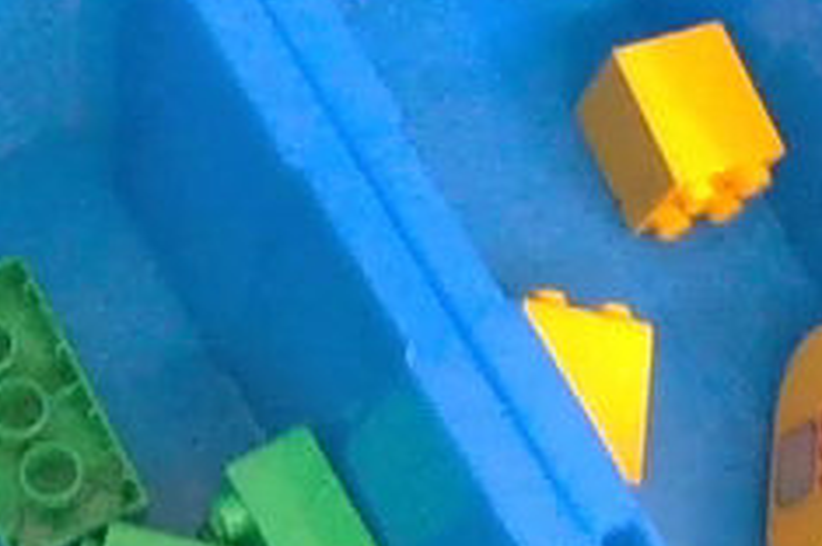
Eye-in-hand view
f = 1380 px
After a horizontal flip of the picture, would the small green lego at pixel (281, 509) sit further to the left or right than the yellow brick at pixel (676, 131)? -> right
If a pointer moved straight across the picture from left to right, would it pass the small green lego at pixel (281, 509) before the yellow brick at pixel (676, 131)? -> yes
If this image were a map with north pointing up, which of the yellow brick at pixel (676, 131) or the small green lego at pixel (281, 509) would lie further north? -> the yellow brick
